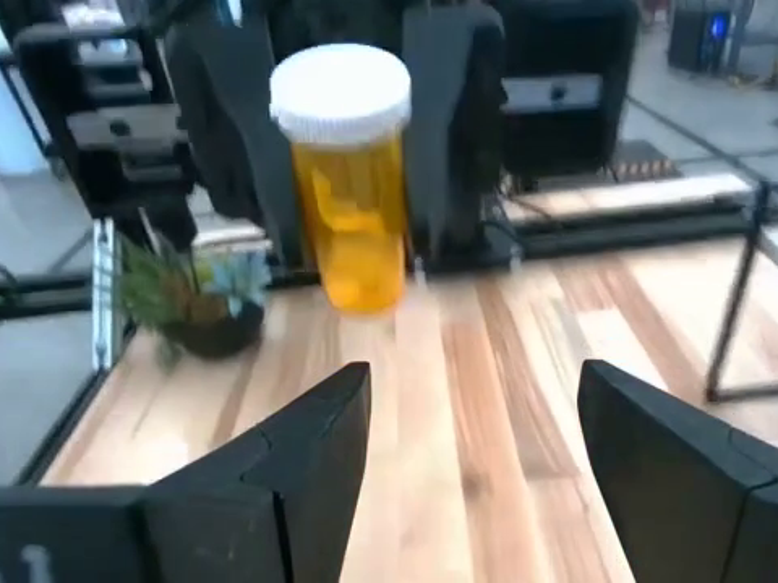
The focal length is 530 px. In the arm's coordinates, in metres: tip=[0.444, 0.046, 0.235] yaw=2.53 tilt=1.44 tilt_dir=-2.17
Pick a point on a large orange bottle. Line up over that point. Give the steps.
Large orange bottle: pixel (341, 83)
Spot straight below the gripper: below the picture
Gap right in the picture ~ -0.021 m
Gap up in the picture ~ 0.021 m
Picture right, in the arm's axes = (cos(yaw), sin(yaw)) = (cos(2.53), sin(2.53)) = (-0.819, 0.574)
Picture up, in the arm's axes = (-sin(yaw), cos(yaw)) = (-0.574, -0.819)
Move = gap right * picture right + gap up * picture up = -0.021 * (-0.819, 0.574) + 0.021 * (-0.574, -0.819) = (0.005, -0.029) m
Goal = tip + move = (0.444, 0.046) + (0.005, -0.029) = (0.449, 0.017) m
Length of the move = sqrt(0.005**2 + (-0.029)**2) = 0.029 m
Lined up before the move (within 0.02 m)? 0.029 >= 0.02, so no
